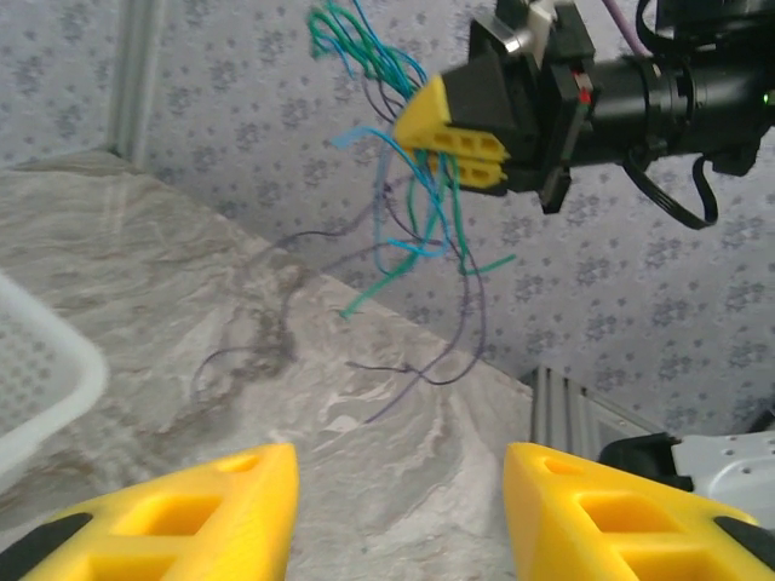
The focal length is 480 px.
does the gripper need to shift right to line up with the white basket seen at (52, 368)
Nope.
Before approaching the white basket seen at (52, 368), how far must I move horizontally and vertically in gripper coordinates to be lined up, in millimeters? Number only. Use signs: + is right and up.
-214, -97
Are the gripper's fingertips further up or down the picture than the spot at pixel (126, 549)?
Up.
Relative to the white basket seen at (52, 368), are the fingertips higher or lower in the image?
Lower.
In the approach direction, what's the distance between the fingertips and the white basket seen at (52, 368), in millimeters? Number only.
171
